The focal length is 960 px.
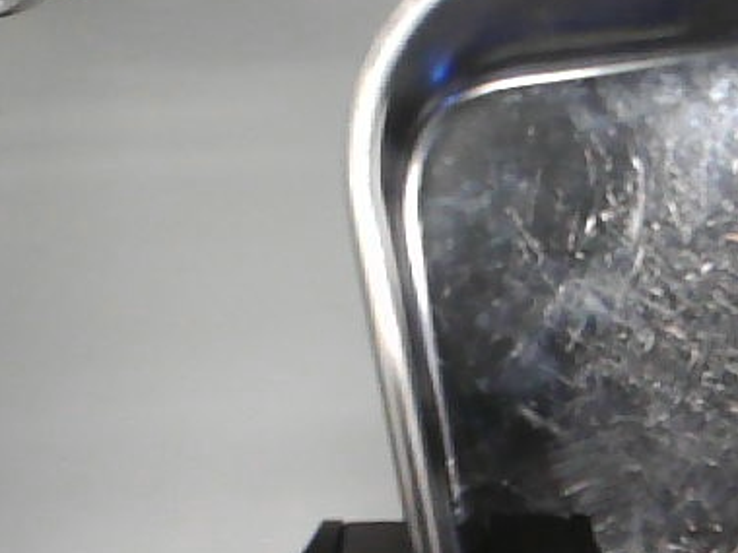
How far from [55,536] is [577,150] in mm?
1433

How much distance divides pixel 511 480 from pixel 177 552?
4.488 ft

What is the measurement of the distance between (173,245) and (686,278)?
118.3cm

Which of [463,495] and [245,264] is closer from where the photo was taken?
[463,495]

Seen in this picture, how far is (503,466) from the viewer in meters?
0.141

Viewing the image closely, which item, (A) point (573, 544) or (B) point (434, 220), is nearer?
(A) point (573, 544)

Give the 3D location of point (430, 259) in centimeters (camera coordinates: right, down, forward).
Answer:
(0.9, -0.3, 14.0)

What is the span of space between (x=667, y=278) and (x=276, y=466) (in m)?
1.385

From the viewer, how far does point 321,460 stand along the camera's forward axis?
1500 millimetres

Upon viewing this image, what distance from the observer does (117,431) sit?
144.2 cm

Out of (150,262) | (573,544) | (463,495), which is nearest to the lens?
(573,544)

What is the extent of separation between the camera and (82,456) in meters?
1.461

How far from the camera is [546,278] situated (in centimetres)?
14.2

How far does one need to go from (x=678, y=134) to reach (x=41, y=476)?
4.538 feet

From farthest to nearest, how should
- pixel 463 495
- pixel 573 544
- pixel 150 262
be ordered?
1. pixel 150 262
2. pixel 463 495
3. pixel 573 544

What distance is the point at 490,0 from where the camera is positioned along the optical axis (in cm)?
13.0

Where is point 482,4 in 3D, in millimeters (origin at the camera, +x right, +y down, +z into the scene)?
(15, -37, 130)

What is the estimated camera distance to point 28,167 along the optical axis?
1.386m

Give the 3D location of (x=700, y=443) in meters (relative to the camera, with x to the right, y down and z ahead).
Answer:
(0.051, 0.026, 0.144)

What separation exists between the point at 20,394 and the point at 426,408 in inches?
48.64

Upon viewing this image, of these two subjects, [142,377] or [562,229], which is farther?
[142,377]

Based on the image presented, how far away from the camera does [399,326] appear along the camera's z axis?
0.370ft

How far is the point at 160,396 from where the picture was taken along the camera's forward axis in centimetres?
126.0
